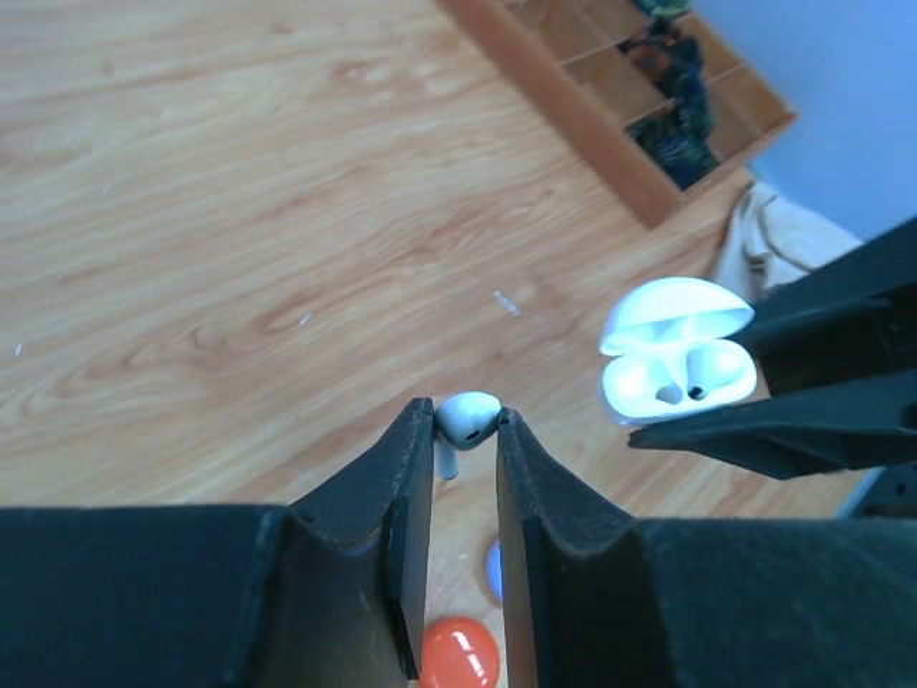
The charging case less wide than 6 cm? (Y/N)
Y.

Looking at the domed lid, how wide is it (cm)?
Approximately 1.9 cm.

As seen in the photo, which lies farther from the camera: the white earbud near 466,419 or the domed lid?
The domed lid.

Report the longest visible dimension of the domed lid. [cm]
Approximately 4.0 cm.

